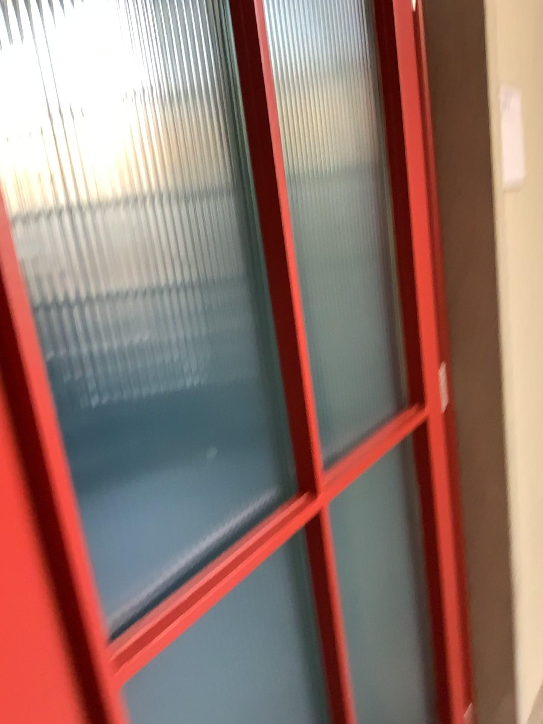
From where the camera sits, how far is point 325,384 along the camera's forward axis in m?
1.34

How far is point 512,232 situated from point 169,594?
1244 millimetres

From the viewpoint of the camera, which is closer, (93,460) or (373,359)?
(93,460)

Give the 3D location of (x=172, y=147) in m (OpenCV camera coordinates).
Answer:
(-0.11, -0.24, 0.70)

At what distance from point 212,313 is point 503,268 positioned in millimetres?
1008

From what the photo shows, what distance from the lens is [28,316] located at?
501mm

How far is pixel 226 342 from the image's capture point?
2.58ft

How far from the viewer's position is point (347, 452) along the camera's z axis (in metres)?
1.01

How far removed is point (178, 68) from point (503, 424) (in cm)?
102

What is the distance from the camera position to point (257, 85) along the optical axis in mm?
731

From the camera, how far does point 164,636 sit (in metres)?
0.62

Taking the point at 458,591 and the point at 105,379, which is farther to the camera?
the point at 458,591

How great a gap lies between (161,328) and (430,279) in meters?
0.68

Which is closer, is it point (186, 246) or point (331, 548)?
point (186, 246)

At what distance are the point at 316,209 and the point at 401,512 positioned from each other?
70cm

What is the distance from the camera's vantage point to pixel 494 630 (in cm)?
146

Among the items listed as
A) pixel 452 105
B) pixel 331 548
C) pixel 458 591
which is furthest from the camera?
pixel 458 591

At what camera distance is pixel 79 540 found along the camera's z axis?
536 mm

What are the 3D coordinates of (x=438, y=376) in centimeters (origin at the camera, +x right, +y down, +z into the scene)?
(34, 3, 124)

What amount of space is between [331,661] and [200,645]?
0.95ft

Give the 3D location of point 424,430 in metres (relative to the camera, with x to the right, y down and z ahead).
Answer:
(0.30, 0.14, 1.19)

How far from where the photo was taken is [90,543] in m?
0.62

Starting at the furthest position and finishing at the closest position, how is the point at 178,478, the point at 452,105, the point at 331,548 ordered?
the point at 452,105
the point at 331,548
the point at 178,478
